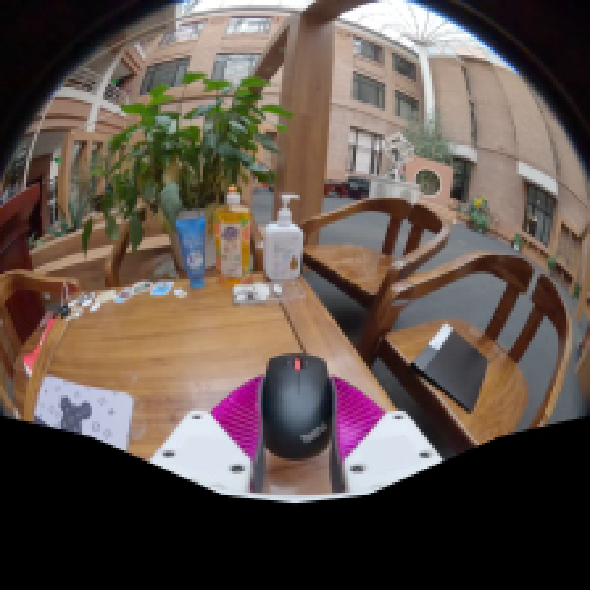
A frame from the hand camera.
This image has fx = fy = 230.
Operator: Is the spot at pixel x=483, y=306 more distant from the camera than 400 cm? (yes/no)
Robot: No.
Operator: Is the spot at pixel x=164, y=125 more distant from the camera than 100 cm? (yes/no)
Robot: No.
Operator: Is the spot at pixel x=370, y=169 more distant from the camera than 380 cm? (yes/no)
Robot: Yes.
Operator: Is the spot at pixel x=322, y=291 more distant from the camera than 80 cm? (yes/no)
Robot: Yes.
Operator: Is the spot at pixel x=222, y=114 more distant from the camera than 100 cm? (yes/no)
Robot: No.
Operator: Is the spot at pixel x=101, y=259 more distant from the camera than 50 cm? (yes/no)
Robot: Yes.
